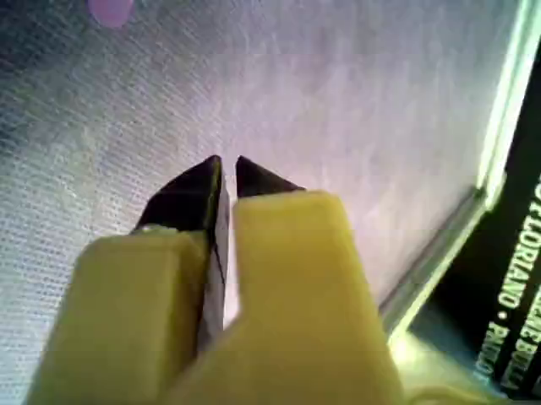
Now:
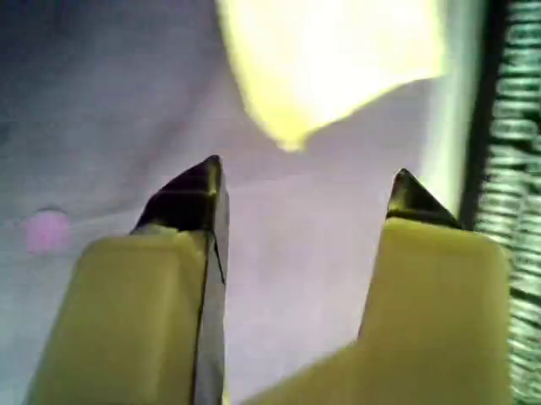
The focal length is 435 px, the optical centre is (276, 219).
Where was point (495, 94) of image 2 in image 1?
out of view
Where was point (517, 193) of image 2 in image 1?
out of view
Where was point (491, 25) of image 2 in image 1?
out of view
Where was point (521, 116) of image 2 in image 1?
out of view
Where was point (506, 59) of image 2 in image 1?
out of view
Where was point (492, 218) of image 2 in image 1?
out of view
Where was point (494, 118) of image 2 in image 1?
out of view
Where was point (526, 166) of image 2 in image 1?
out of view
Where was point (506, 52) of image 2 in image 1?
out of view
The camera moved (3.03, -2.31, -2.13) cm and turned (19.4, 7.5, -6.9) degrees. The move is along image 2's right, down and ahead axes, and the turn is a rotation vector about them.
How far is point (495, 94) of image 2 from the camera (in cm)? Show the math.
In image 1: out of view, so can't triangulate
Depth ≈ 48.9 cm
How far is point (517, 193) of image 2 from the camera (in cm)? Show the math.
In image 1: out of view, so can't triangulate
Depth ≈ 49.3 cm
